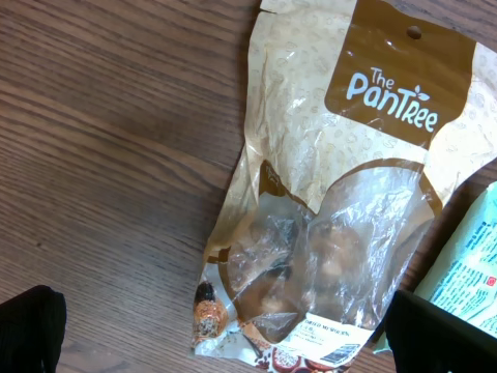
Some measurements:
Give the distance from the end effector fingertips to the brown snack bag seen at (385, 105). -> About 0.126 metres from the brown snack bag seen at (385, 105).
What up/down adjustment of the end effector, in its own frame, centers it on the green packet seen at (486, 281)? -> In gripper coordinates, the vertical correction needed to align with the green packet seen at (486, 281) is 0.059 metres down.
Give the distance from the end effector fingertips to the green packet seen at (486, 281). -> About 0.180 metres from the green packet seen at (486, 281).
